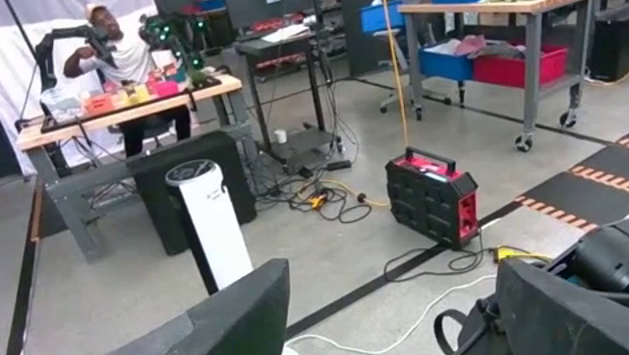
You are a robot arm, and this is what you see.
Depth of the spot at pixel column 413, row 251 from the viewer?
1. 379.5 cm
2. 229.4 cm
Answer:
2. 229.4 cm
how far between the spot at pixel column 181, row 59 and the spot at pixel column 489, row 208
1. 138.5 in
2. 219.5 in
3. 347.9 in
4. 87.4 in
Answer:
4. 87.4 in
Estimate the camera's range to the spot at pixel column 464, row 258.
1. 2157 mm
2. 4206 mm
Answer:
1. 2157 mm
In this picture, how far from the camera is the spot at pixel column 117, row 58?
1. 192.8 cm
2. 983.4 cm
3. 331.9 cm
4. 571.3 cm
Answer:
3. 331.9 cm
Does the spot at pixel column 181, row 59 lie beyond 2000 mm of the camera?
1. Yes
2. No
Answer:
1. Yes
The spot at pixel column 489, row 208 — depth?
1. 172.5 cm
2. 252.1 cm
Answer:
2. 252.1 cm
